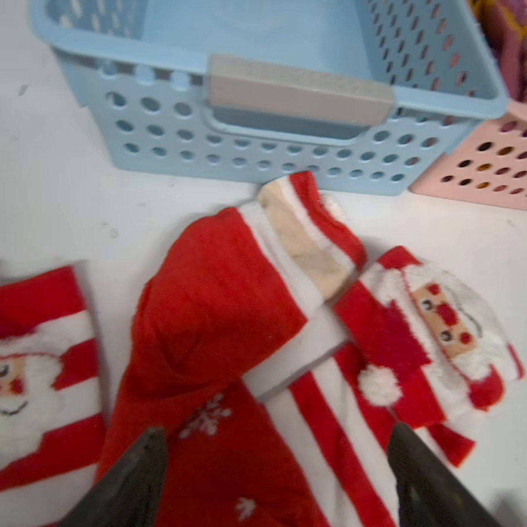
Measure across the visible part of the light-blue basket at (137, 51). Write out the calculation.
True size ≈ 20.2 cm
Edges: (76, 97), (507, 97)
Size in pixels = 507 - 76 = 431 px
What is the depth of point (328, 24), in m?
0.28
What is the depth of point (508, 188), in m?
0.22
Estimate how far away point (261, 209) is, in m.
0.18
